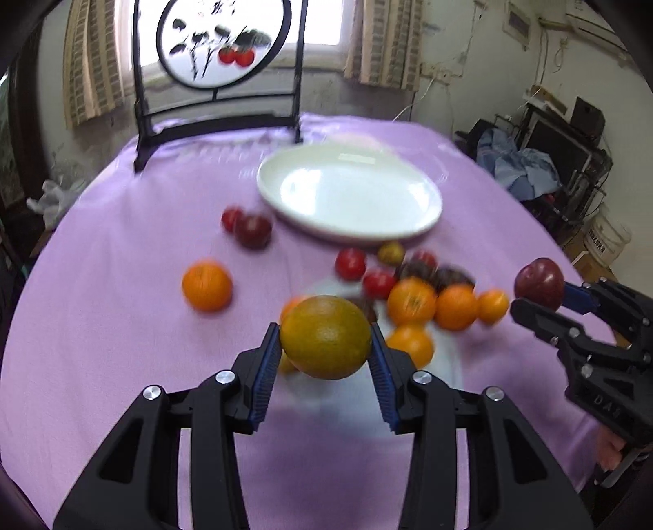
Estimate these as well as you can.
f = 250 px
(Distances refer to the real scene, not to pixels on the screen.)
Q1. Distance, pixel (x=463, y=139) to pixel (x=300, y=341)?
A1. About 143.4 centimeters

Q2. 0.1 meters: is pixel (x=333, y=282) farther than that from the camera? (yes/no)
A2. Yes

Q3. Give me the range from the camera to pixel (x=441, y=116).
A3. About 107.4 centimeters

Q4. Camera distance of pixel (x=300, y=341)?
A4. About 9.4 centimeters

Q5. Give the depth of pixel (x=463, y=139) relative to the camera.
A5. About 106.4 centimeters

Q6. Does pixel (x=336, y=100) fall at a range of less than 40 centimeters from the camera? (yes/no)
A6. No

